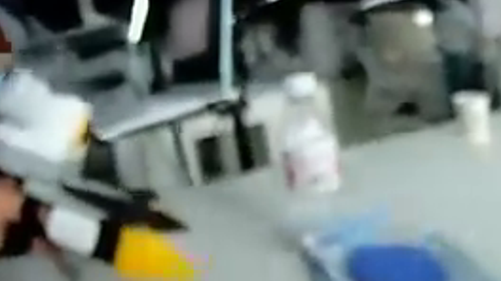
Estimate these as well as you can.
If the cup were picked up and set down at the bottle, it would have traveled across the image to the left.
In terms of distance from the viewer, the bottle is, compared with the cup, closer.
